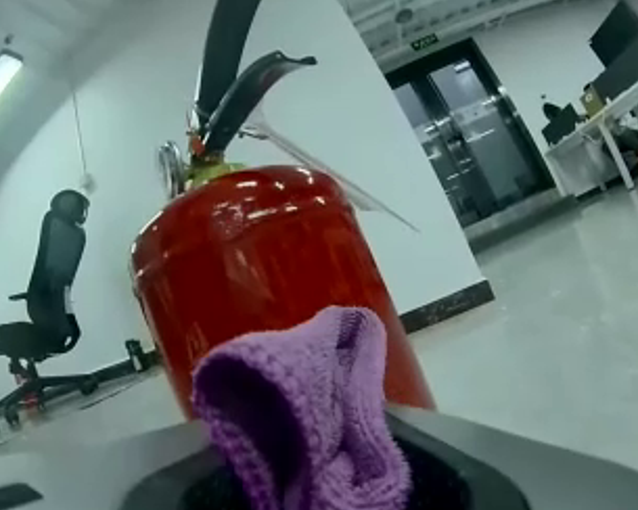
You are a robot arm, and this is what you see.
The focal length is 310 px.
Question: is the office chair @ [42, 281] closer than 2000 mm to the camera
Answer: yes

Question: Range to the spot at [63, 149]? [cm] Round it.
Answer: 197 cm

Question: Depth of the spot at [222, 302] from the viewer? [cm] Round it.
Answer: 12 cm

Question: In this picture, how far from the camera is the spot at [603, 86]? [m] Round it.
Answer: 1.86 m

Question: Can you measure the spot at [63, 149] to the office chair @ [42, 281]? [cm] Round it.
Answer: 127 cm

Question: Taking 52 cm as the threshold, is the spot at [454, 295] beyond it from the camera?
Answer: yes

